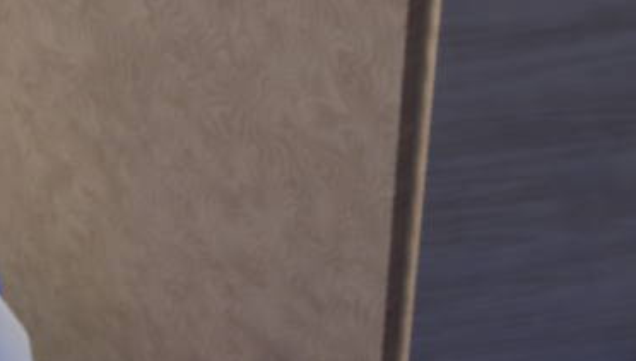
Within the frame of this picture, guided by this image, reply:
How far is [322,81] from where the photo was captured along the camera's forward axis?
1.534 feet

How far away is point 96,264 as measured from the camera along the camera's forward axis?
0.645 m

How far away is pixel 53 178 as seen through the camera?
636 millimetres

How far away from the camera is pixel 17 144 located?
0.645m
